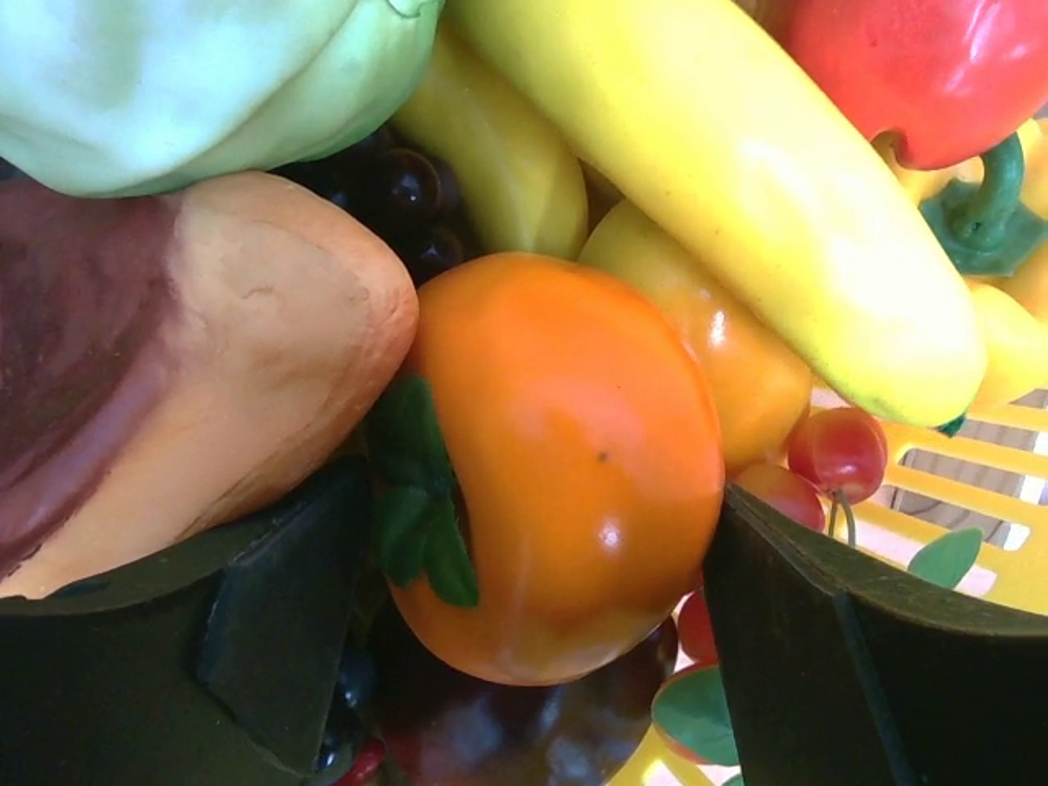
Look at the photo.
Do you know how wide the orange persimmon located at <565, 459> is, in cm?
roughly 6.3 cm
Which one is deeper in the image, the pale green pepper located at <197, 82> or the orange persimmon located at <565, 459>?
the orange persimmon
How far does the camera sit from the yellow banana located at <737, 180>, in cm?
roughly 10.5 cm
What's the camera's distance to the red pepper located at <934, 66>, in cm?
roughly 10.7 cm
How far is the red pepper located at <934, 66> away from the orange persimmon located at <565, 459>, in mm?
roughly 92 mm
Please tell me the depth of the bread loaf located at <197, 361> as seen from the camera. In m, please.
roughly 0.091 m
